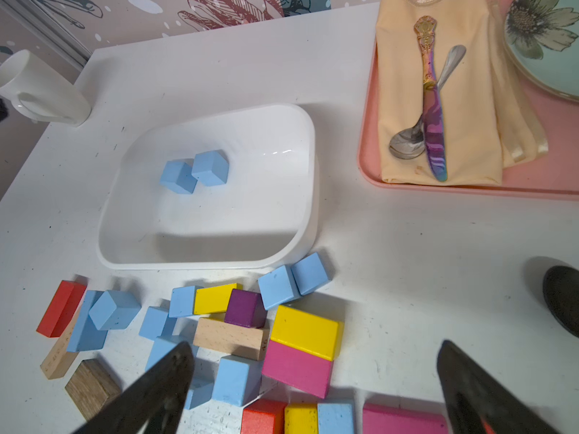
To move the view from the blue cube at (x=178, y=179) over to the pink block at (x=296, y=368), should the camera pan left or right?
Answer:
right
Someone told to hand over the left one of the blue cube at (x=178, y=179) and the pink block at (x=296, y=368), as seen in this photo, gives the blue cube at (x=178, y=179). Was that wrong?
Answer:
no
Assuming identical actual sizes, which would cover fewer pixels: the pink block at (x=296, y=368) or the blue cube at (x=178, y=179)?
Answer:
the blue cube
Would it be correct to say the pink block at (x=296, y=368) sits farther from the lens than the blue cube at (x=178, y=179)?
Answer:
no
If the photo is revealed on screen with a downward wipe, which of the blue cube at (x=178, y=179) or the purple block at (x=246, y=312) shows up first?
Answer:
the blue cube
